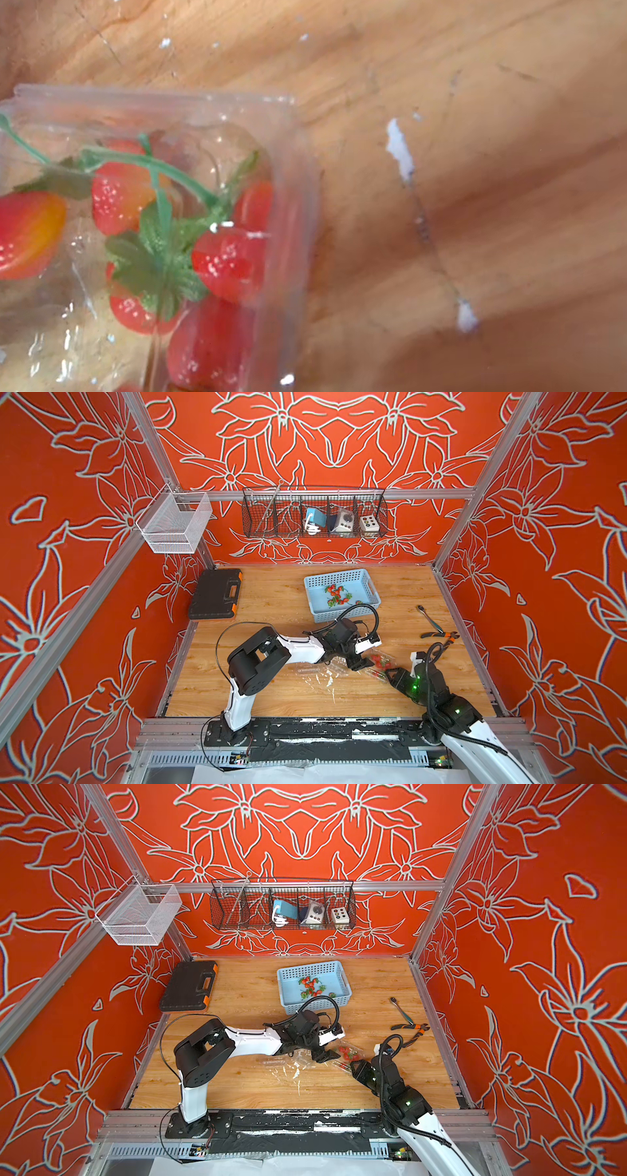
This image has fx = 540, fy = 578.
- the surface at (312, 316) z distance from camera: 12.3 centimetres
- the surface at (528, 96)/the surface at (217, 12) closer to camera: the surface at (528, 96)
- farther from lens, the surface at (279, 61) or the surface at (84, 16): the surface at (84, 16)
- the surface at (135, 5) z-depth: 15.4 centimetres
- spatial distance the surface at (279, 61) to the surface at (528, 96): 5.3 centimetres
